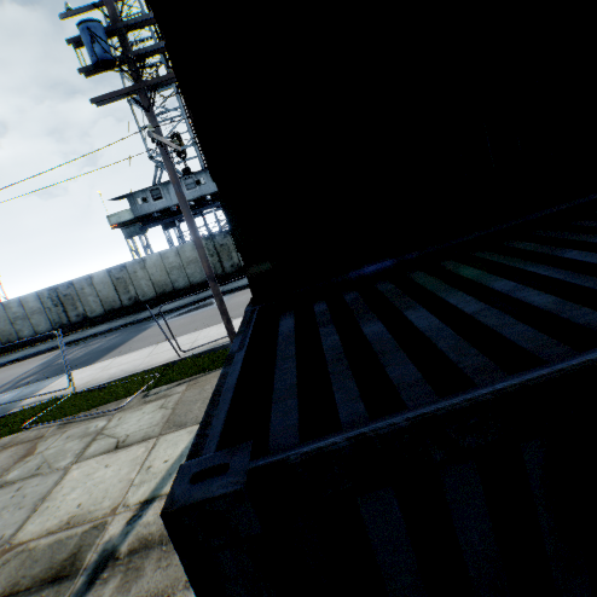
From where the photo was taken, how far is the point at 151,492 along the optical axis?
6821mm

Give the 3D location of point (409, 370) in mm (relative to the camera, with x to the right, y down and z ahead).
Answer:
(529, 336, 1868)

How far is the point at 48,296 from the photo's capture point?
26599 mm

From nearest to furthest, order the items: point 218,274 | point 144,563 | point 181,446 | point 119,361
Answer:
1. point 144,563
2. point 181,446
3. point 119,361
4. point 218,274

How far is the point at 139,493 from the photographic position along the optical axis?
691 centimetres

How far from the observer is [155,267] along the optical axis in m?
26.3

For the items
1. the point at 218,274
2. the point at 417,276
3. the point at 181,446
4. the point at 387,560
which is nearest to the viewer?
the point at 387,560

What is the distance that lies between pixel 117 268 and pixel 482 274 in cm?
2711

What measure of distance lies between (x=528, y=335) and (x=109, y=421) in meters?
10.8

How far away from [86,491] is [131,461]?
2.74 ft

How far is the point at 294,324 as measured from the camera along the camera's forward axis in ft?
10.3

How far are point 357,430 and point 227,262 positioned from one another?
84.0ft

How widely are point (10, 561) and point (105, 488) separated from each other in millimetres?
1477

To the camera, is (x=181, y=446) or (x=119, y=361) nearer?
(x=181, y=446)

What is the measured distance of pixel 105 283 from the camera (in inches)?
1042

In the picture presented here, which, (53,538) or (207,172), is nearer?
(53,538)

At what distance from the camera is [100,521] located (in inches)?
258

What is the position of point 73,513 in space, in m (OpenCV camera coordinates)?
(-3.82, 3.60, 7.03)

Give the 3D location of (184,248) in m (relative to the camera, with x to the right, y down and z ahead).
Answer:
(-7.66, -3.46, 26.01)

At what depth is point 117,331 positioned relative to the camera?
23.3m

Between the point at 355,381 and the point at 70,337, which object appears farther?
the point at 70,337

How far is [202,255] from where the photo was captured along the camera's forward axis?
955cm

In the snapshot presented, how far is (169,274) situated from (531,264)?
25962 millimetres
